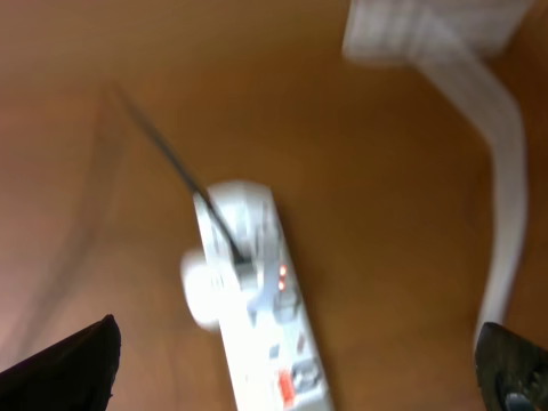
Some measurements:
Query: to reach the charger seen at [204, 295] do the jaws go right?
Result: nope
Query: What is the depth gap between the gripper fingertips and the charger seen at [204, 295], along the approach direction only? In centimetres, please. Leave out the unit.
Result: 14.5
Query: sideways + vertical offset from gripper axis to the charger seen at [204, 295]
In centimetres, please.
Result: 6.8 left and 10.0 down
